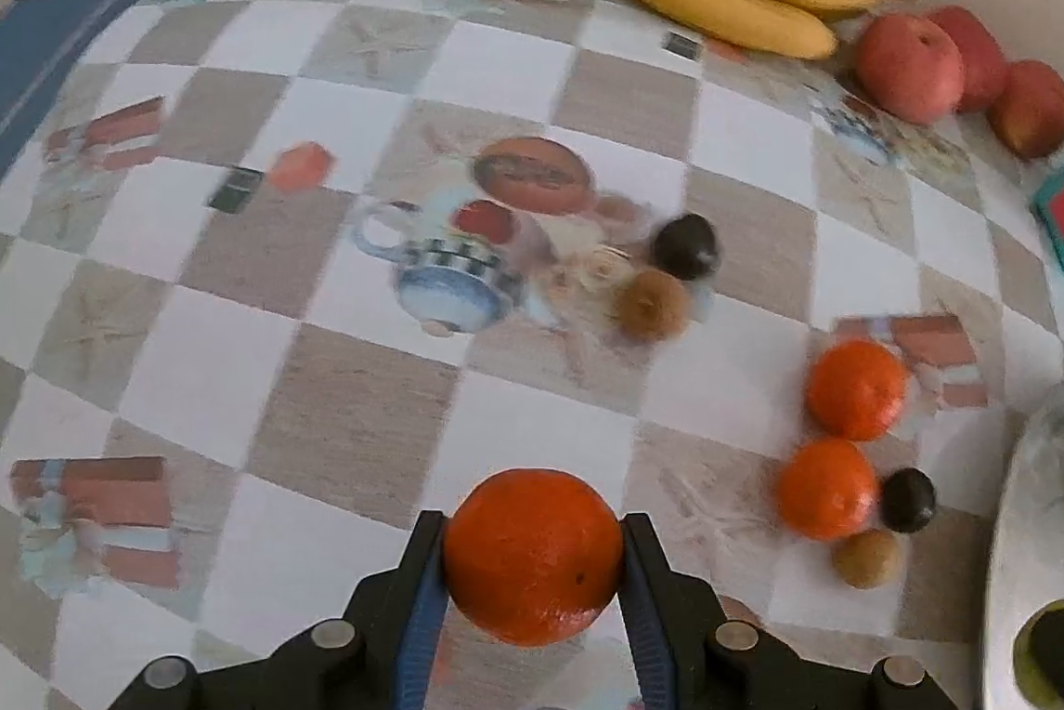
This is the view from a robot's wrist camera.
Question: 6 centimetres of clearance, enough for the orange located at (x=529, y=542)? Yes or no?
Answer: Yes.

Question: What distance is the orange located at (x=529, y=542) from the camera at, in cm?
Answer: 9.6 centimetres.

